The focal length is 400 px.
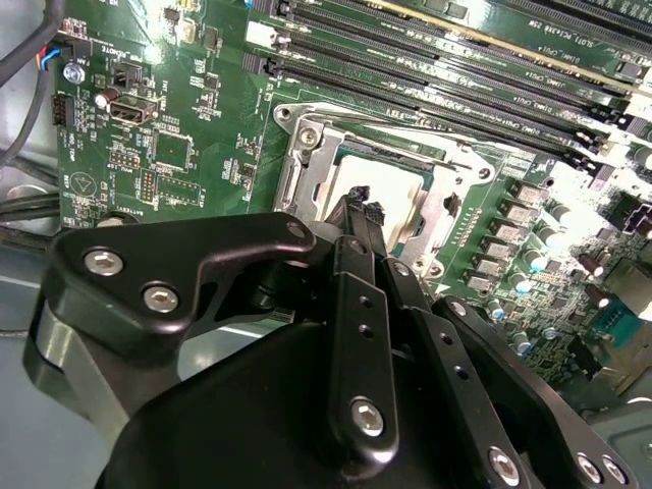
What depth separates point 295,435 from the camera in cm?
6.4

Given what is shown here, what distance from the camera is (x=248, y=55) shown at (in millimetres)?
145

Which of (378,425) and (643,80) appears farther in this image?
(643,80)

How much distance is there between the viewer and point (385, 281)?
0.120 metres

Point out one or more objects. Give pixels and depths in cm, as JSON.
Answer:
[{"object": "cover", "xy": [305, 153], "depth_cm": 17.8}, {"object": "cpu", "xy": [392, 183], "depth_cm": 18.0}]

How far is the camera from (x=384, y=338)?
0.085 m

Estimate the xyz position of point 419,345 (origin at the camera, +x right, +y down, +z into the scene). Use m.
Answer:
(0.022, 0.024, 0.094)

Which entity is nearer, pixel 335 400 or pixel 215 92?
pixel 335 400

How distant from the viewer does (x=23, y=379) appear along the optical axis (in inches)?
6.65

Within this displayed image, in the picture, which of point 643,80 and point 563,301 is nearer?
point 643,80

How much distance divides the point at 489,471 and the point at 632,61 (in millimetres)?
175

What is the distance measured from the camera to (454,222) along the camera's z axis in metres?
0.187

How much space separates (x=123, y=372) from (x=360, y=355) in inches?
1.62

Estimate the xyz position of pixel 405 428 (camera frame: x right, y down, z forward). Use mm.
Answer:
(15, 35, 75)

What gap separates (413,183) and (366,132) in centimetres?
3.1

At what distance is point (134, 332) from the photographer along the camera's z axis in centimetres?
6.5

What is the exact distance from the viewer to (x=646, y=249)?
201 mm

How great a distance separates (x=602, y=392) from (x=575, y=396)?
0.019 metres
